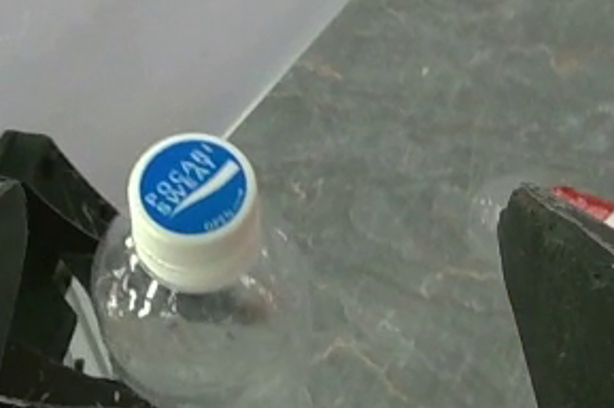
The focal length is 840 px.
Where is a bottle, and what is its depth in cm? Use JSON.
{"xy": [198, 277], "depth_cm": 19.5}
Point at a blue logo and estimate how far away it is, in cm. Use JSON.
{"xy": [194, 185], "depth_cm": 18.9}
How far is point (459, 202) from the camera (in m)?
0.612
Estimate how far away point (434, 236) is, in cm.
61.0
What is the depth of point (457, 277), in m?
0.579
